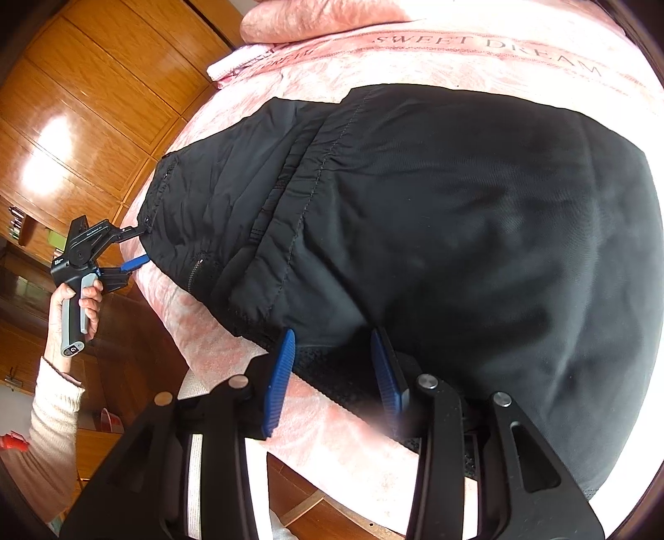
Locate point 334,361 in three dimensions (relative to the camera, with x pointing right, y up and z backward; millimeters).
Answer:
(0, -47, -130)

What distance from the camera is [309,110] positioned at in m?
0.220

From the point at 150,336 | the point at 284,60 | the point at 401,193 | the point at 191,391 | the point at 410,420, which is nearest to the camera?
the point at 410,420

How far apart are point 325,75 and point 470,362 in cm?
43.4

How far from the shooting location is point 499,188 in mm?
98

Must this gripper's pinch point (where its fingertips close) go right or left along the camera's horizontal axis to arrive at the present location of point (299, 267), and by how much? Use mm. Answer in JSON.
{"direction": "left", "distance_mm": 20}

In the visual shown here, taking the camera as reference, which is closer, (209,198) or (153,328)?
(209,198)

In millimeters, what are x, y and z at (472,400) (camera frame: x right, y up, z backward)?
(49, -45, -72)

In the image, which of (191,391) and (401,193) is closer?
(401,193)

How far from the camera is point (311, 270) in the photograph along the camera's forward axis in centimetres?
14.0

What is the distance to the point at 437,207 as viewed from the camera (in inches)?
4.48

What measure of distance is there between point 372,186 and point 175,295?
0.868 ft

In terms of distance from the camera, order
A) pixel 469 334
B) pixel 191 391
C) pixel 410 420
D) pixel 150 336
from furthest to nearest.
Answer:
pixel 150 336 > pixel 191 391 > pixel 469 334 > pixel 410 420

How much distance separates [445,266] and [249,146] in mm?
233

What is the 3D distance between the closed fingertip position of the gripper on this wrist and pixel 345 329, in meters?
0.009

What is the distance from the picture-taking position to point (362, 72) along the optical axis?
0.284m

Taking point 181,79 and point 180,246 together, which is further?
point 181,79

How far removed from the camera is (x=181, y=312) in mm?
244

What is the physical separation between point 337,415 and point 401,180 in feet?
0.463

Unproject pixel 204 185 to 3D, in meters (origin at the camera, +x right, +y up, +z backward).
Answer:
(-0.152, 0.104, -0.262)

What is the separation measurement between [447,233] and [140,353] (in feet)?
5.834

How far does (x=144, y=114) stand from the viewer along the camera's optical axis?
3.777 feet

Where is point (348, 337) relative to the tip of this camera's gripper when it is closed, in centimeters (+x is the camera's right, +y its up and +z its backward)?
(0.7, 0.3, 0.0)

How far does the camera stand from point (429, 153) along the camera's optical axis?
0.396 ft

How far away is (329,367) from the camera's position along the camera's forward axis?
13.0cm

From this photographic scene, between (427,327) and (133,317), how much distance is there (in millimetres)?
1981

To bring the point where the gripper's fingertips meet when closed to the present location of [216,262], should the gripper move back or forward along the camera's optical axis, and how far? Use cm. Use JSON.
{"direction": "forward", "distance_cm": 7.9}
